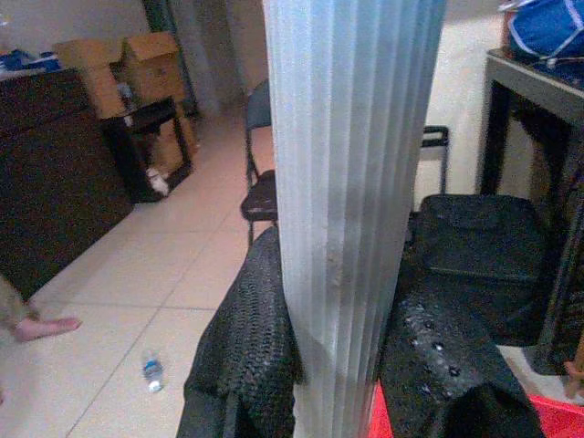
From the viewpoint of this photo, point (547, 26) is 88.3cm away.
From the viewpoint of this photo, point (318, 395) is 8.0cm away.
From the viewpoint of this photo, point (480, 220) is 109.8cm away.
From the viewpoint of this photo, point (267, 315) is 7.0cm away.
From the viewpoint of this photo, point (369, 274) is 6.2cm away.
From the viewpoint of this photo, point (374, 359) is 7.4cm away.
